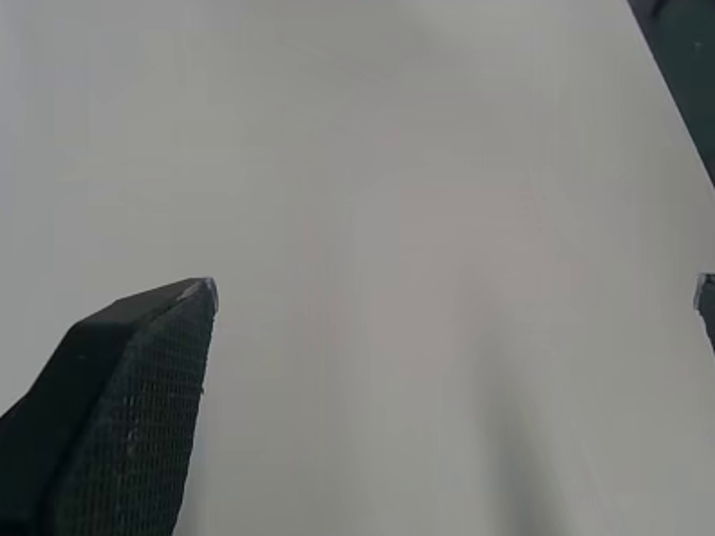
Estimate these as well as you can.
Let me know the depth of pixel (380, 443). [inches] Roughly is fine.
~7 in

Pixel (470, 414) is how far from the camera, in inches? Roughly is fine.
~7 in

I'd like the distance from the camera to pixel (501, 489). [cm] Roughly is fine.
~17 cm

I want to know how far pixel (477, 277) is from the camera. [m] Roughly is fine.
~0.21 m

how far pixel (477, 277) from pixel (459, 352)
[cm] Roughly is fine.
~3 cm

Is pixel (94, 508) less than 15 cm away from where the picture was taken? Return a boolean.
True

